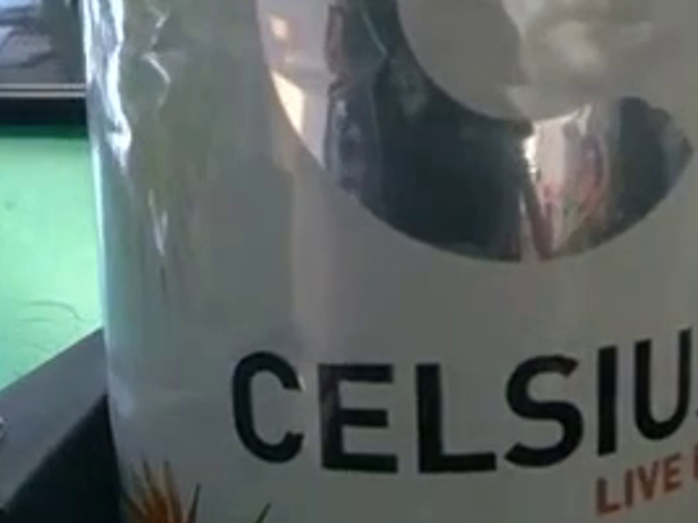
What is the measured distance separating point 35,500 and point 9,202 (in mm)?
337

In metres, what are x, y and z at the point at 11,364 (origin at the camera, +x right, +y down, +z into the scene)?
(-0.105, 0.032, 0.266)

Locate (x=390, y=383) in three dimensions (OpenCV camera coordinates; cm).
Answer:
(0.3, 0.8, 5.8)

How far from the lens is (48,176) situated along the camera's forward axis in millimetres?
394

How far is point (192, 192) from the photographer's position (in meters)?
0.06

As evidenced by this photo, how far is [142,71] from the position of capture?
6.1 cm

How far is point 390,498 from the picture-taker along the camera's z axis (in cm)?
5.9

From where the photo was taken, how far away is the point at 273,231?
0.191ft

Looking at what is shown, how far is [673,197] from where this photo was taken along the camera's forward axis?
60mm

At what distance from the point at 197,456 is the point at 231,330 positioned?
0.033 ft

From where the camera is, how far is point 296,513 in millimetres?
61

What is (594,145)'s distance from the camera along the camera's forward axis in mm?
57

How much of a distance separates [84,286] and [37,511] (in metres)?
0.25

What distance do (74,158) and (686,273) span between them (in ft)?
1.27

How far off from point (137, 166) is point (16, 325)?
24.5cm

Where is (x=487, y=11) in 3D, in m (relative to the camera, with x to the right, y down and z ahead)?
(0.009, -0.016, 0.054)

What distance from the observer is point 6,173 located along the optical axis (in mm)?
400
